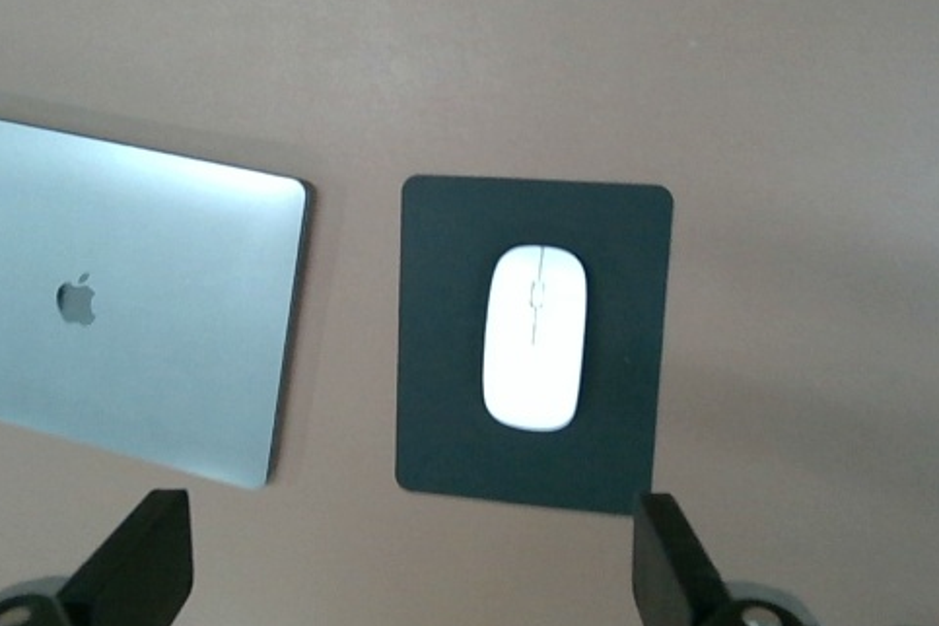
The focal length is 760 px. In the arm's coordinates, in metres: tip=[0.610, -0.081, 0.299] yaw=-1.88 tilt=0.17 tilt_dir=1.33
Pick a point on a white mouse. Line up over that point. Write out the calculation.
White mouse: pixel (537, 298)
Spot straight below the gripper: (521, 305)
Gap right in the image ≈ 0.009 m
Gap up in the image ≈ 0.005 m
Image right, in the arm's axes = (cos(yaw), sin(yaw)) = (cos(-1.88), sin(-1.88)) = (-0.304, -0.953)
Image up, in the arm's axes = (-sin(yaw), cos(yaw)) = (0.953, -0.304)
Move = gap right × image right + gap up × image up = 0.009 × (-0.304, -0.953) + 0.005 × (0.953, -0.304) = (0.002, -0.010) m
Goal = tip + move = (0.610, -0.081) + (0.002, -0.010) = (0.612, -0.091) m
Length of the move = √(0.002² + (-0.010)²) = 0.010 m
Lined up before moving (within 0.02 m)? 0.010 < 0.02, so yes
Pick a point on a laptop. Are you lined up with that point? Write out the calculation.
Laptop: pixel (88, 292)
Spot straight below the gripper: (521, 305)
Gap right in the image ≈ -0.293 m
Gap up in the image ≈ 0.002 m
Image right, in the arm's axes = (cos(yaw), sin(yaw)) = (cos(-1.88), sin(-1.88)) = (-0.304, -0.953)
Image up, in the arm's axes = (-sin(yaw), cos(yaw)) = (0.953, -0.304)
Move = gap right × image right + gap up × image up = -0.293 × (-0.304, -0.953) + 0.002 × (0.953, -0.304) = (0.091, 0.279) m
Goal = tip + move = (0.610, -0.081) + (0.091, 0.279) = (0.701, 0.198) m
Length of the move = √(0.091² + 0.279²) = 0.293 m
Lined up (within 0.02 m)? 0.293 ≥ 0.02, so no
